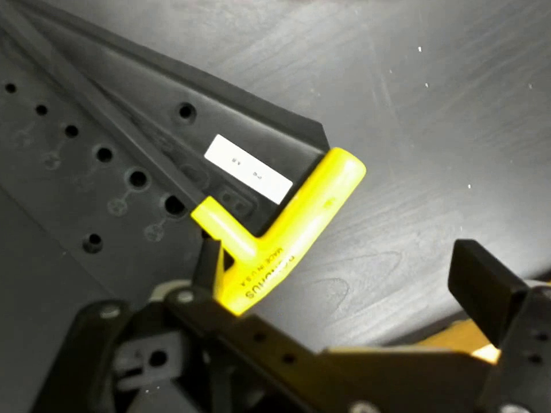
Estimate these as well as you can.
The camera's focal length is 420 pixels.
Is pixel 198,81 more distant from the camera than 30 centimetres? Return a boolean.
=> False
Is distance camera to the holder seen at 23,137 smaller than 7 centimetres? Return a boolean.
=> False
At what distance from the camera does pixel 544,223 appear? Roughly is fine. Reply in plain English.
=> Looking through the camera, pixel 544,223 is about 30 centimetres away.
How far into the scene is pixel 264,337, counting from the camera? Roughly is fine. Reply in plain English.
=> From where the picture was taken, pixel 264,337 is about 9 centimetres away.
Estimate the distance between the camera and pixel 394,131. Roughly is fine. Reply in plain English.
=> The camera sees pixel 394,131 at a depth of 25 centimetres.
